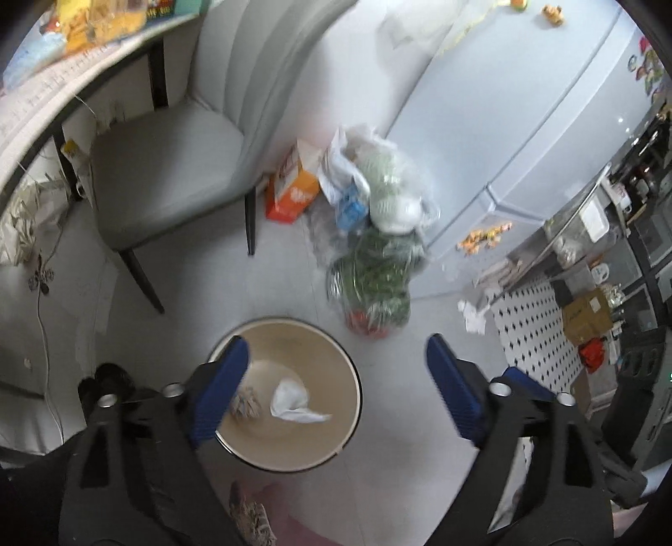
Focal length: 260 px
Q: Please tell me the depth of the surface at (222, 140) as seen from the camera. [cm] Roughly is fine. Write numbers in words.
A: fifty-two centimetres
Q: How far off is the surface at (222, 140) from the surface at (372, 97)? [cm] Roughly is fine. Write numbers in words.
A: fifty-six centimetres
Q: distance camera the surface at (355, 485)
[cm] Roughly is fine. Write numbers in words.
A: sixty-three centimetres
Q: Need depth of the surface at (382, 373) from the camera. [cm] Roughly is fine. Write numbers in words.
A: eighty-six centimetres
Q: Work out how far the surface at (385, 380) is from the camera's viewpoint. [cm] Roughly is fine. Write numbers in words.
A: eighty-five centimetres
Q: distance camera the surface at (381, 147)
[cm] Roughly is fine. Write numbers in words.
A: seventy centimetres
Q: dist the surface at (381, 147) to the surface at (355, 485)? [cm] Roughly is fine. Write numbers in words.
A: one hundred eight centimetres
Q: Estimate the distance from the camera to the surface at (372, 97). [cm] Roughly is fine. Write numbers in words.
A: seventy-seven centimetres
